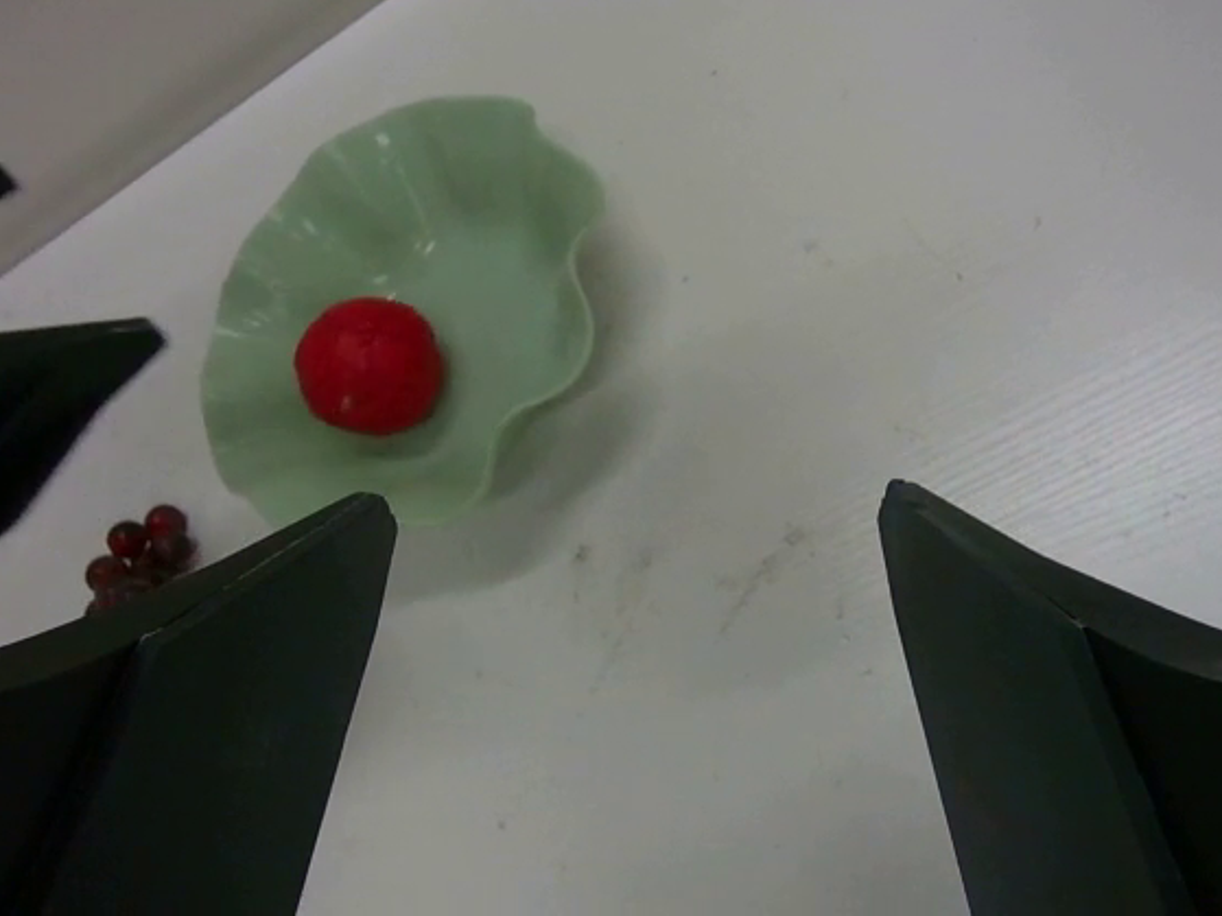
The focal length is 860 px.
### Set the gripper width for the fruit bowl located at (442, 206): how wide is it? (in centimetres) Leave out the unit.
21.1

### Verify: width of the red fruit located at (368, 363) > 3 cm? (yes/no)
yes

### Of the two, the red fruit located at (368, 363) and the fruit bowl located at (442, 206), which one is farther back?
fruit bowl

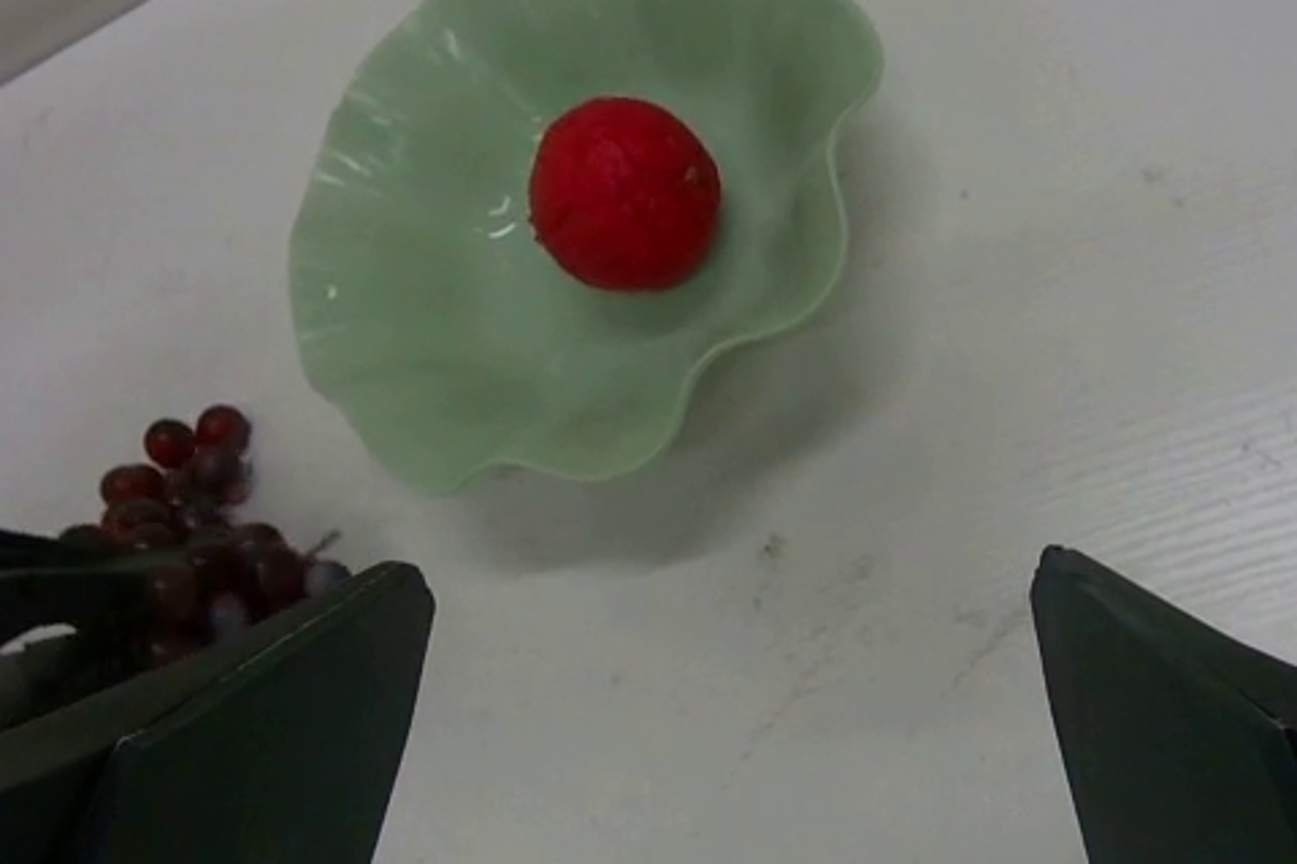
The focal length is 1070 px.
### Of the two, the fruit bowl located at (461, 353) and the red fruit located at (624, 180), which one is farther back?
fruit bowl

